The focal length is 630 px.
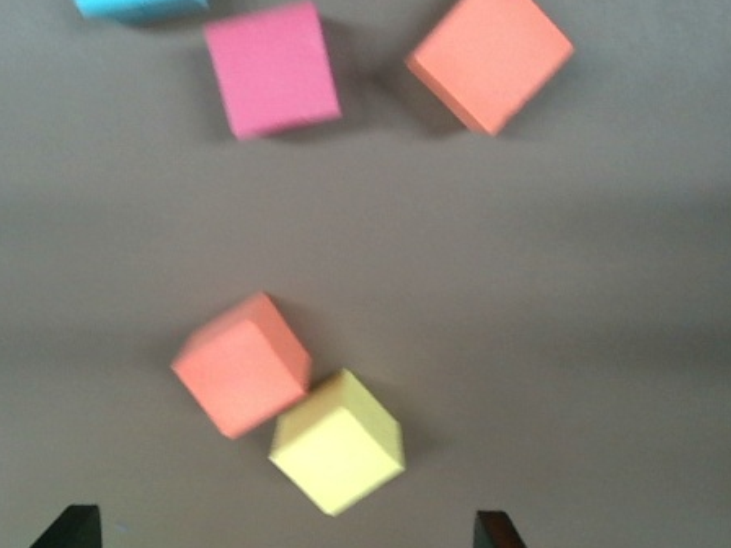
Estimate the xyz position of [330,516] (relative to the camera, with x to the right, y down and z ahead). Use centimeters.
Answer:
(-2.8, 19.4, 49.5)

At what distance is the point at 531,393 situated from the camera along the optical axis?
0.47 metres

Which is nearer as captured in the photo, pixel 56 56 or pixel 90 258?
pixel 56 56

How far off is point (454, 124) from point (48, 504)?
1.406 ft

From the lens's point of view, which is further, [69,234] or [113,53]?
[69,234]

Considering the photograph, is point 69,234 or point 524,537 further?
point 524,537

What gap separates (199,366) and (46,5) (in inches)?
9.60

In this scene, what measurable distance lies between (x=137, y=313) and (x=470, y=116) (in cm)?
26.4

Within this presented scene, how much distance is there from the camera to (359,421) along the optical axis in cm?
40.6

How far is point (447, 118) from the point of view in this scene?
0.41m

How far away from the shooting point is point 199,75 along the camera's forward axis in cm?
40.1

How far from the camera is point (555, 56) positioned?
34.6 cm

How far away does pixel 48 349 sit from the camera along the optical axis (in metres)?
0.45

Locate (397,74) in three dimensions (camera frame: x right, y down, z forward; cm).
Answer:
(1.9, -12.5, 40.5)

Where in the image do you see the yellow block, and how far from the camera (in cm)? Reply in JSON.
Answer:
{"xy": [336, 442], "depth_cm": 40.7}

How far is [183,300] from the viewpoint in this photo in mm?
442

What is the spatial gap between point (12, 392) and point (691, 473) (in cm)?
52.1

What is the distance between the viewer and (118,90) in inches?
15.82
